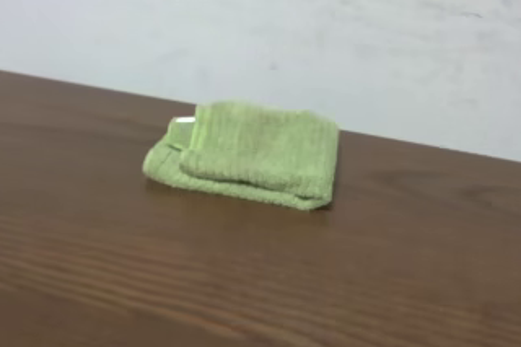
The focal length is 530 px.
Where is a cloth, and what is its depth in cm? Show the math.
Pixel: (254, 152)
Endpoints: (165, 136), (333, 165)
Apparent size = sqrt((333 - 165)**2 + (165 - 136)**2) = 170 px
Real size ~ 15.9 cm
Distance = focal length * real size / apparent size = 530 * 15.9 / 170 = 49.6 cm
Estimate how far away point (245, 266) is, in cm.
39.1
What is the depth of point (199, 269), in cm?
38.1
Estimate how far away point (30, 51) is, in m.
0.644
